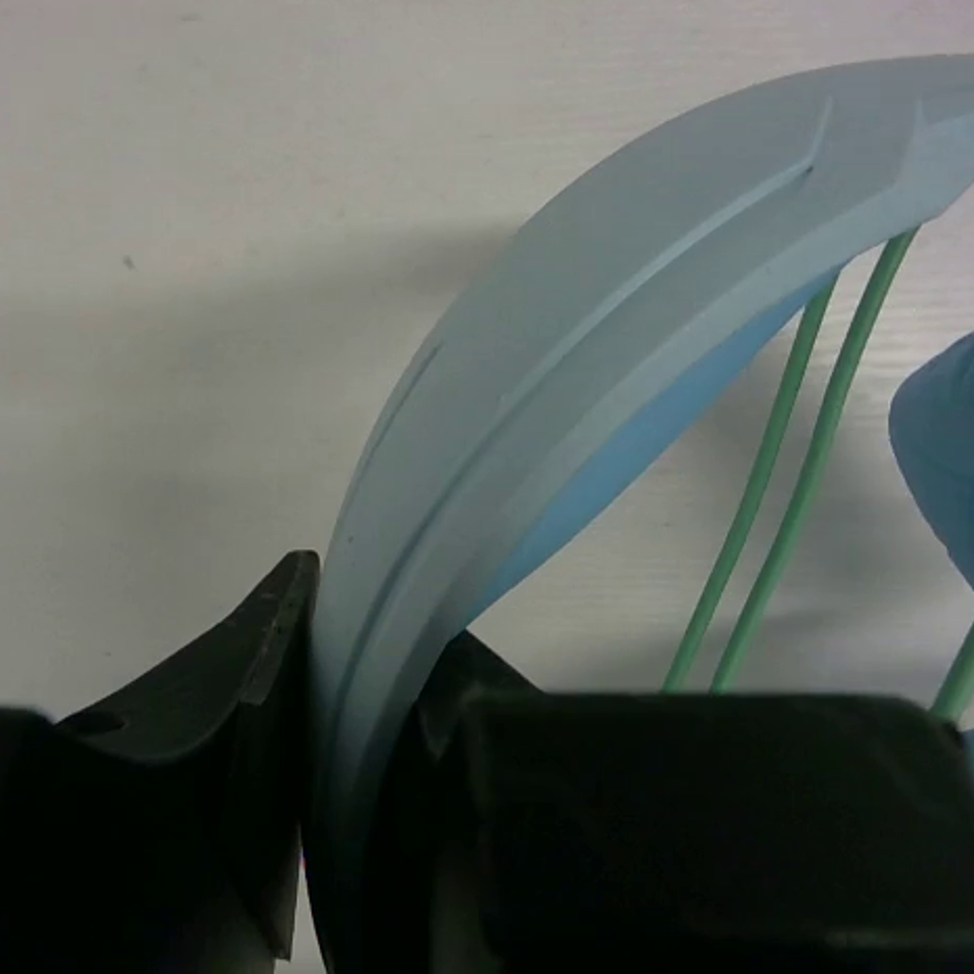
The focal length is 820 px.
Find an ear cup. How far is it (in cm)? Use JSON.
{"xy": [964, 452], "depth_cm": 14.9}
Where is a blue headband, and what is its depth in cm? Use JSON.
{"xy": [609, 327], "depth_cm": 7.5}
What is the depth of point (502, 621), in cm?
27.4
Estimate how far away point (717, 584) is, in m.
0.267
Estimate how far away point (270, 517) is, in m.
0.274
